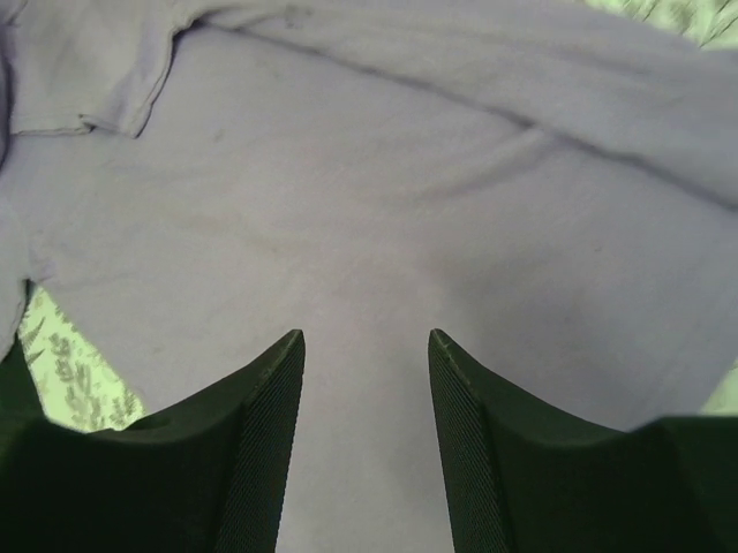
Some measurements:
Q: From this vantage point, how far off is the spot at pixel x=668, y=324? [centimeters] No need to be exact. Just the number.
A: 21
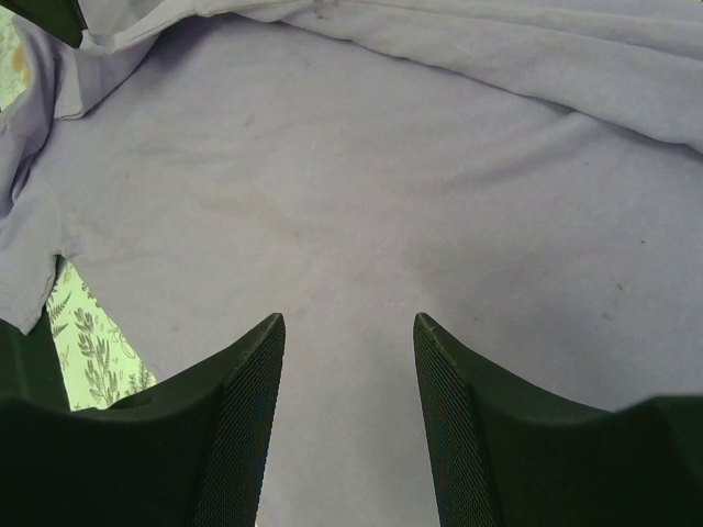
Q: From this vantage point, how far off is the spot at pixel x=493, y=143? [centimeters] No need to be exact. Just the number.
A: 23
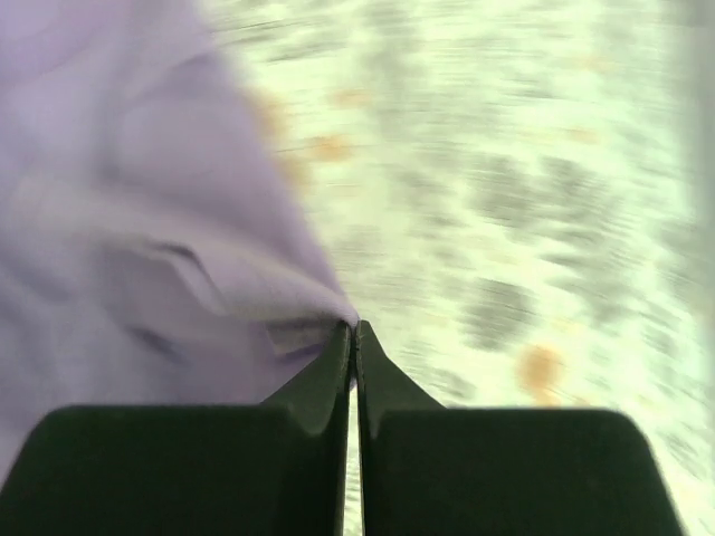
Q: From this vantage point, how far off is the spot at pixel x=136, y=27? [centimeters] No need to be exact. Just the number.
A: 26
